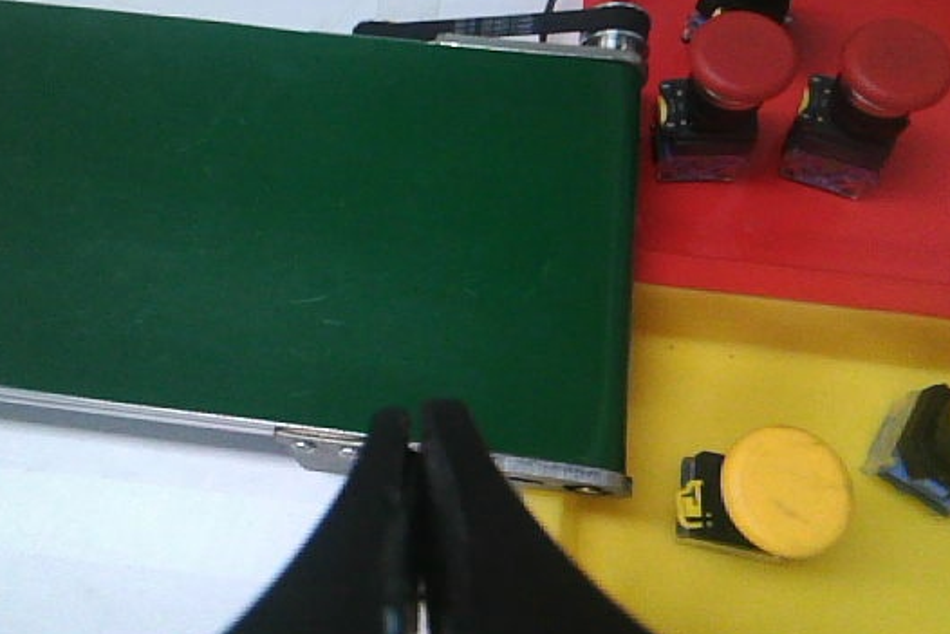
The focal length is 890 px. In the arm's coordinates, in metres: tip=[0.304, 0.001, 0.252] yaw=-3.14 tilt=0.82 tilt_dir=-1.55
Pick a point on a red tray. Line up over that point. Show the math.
Red tray: at (909, 246)
Spot straight below the gripper: (443, 608)
Offset right in the image ~ 0.195 m
Offset up in the image ~ 0.136 m
Image right, in the arm's axes = (cos(yaw), sin(yaw)) = (cos(-3.14), sin(-3.14)) = (-1.000, -0.002)
Image up, in the arm's axes = (-sin(yaw), cos(yaw)) = (0.002, -1.000)
Move = offset right * image right + offset up * image up = 0.195 * (-1.000, -0.002) + 0.136 * (0.002, -1.000) = (-0.195, -0.136) m
New position = tip + move = (0.304, 0.001) + (-0.195, -0.136) = (0.109, -0.135) m
Length of the move = sqrt((-0.195)**2 + (-0.136)**2) = 0.238 m
Lined up before the move (within 0.02 m)? 0.238 >= 0.02, so no
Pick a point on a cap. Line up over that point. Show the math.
Cap: at (784, 481)
Spot straight below the gripper: (443, 608)
Offset right in the image ~ 0.101 m
Offset up in the image ~ 0.029 m
Image right, in the arm's axes = (cos(yaw), sin(yaw)) = (cos(-3.14), sin(-3.14)) = (-1.000, -0.002)
Image up, in the arm's axes = (-sin(yaw), cos(yaw)) = (0.002, -1.000)
Move = offset right * image right + offset up * image up = 0.101 * (-1.000, -0.002) + 0.029 * (0.002, -1.000) = (-0.101, -0.029) m
New position = tip + move = (0.304, 0.001) + (-0.101, -0.029) = (0.203, -0.028) m
Length of the move = sqrt((-0.101)**2 + (-0.029)**2) = 0.105 m
Lined up before the move (within 0.02 m)? 0.105 >= 0.02, so no
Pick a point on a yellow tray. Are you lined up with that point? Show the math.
Yellow tray: at (893, 607)
Spot straight below the gripper: (443, 608)
Offset right in the image ~ 0.159 m
Offset up in the image ~ -0.001 m
Image right, in the arm's axes = (cos(yaw), sin(yaw)) = (cos(-3.14), sin(-3.14)) = (-1.000, -0.002)
Image up, in the arm's axes = (-sin(yaw), cos(yaw)) = (0.002, -1.000)
Move = offset right * image right + offset up * image up = 0.159 * (-1.000, -0.002) + (-0.001) * (0.002, -1.000) = (-0.159, 0.001) m
New position = tip + move = (0.304, 0.001) + (-0.159, 0.001) = (0.145, 0.002) m
Length of the move = sqrt((-0.159)**2 + 0.001**2) = 0.159 m
Lined up (within 0.02 m)? 0.159 >= 0.02, so no
